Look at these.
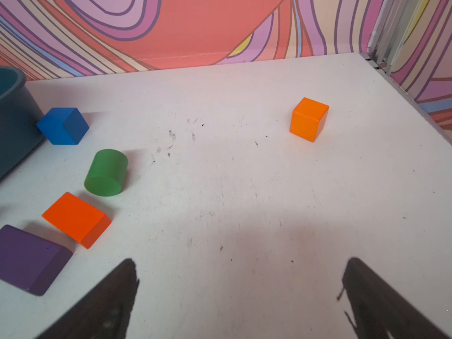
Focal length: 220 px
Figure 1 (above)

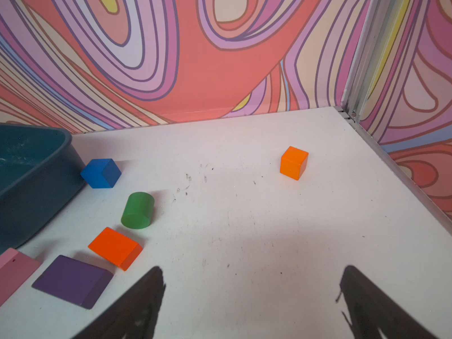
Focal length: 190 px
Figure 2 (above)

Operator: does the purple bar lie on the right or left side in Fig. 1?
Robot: left
